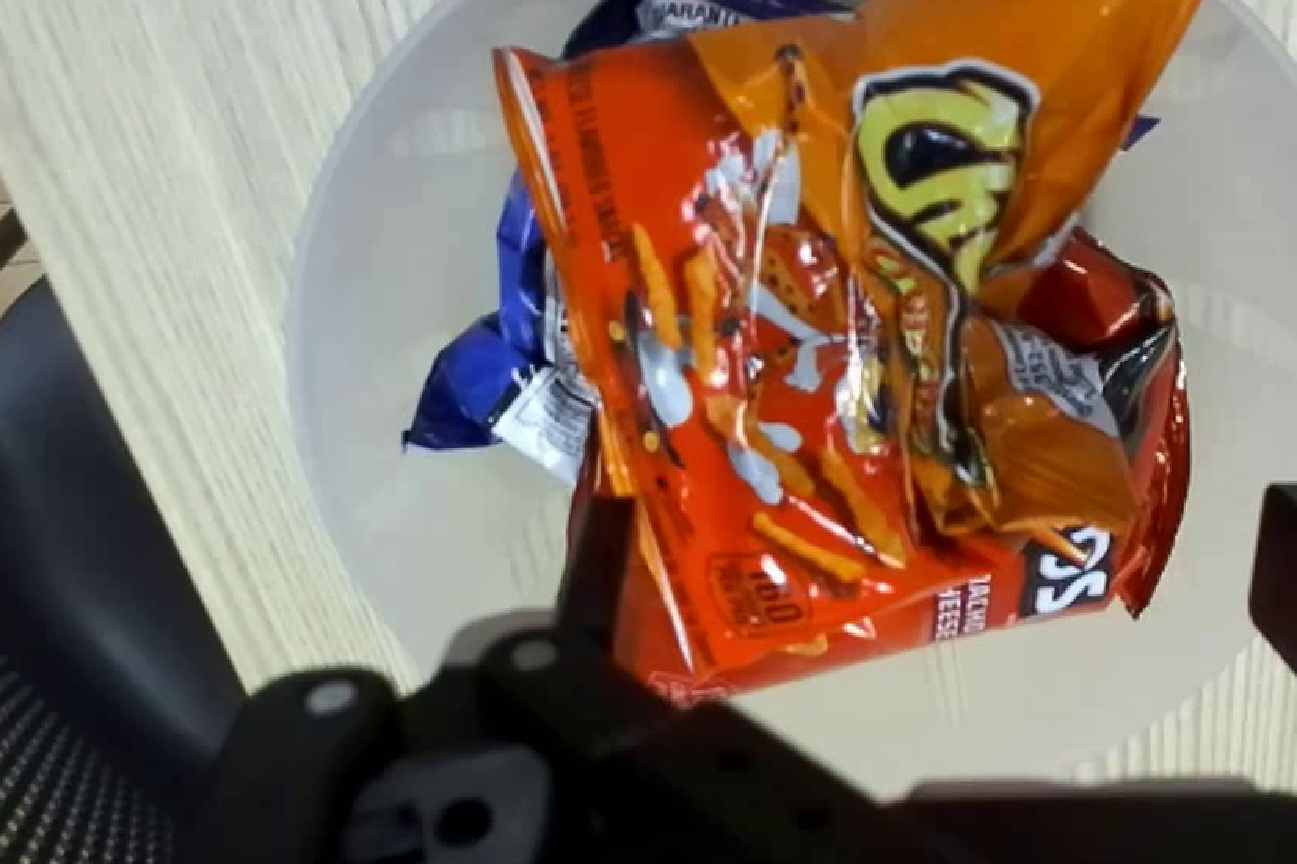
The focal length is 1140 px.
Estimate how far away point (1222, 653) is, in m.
0.24
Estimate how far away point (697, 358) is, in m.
0.19
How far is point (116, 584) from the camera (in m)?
0.68
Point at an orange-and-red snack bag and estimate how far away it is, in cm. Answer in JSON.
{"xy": [880, 359], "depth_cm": 18.7}
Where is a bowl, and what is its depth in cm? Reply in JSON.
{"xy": [1228, 206], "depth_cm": 23.2}
